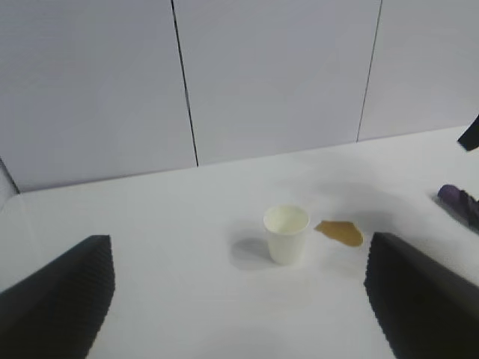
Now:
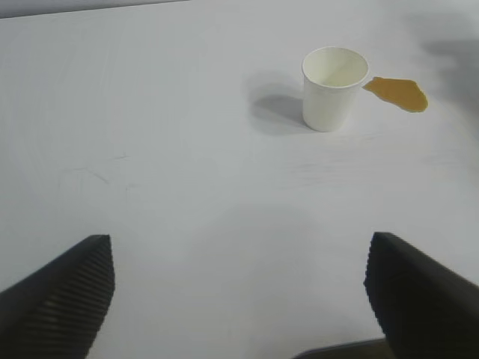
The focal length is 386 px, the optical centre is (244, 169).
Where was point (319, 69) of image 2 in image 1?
[277, 219]
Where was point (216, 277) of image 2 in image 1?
out of view
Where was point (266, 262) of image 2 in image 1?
out of view
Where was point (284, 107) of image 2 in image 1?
[255, 247]
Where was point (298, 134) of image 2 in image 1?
[266, 268]
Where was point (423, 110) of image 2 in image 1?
[359, 244]
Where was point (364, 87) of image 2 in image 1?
[314, 228]
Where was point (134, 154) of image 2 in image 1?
[139, 293]
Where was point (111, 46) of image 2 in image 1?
[122, 208]
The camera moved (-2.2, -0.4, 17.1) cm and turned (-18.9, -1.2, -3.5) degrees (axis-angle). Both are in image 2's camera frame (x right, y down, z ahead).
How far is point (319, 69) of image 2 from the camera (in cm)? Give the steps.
In image 1: (277, 219)
Lens distortion: small
Corrected for the turn = (277, 219) rotated by (18.9, 1.2, 3.5) degrees = (286, 93)
Parallax in x = 286 - 319 = -33 px
Pixels from centre = 286 - 244 = 42 px
Depth = (focal length · move right - pixels from centre · move ahead) / parallax = (386 · (-2.2) - 42 · 17.1) / (-33) = (-849.2 - 718.2) / (-33) = -1567.4 / (-33) = 47.5 cm
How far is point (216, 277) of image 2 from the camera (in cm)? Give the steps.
In image 1: out of view, so can't triangulate
Estimated depth ≈ 38.7 cm
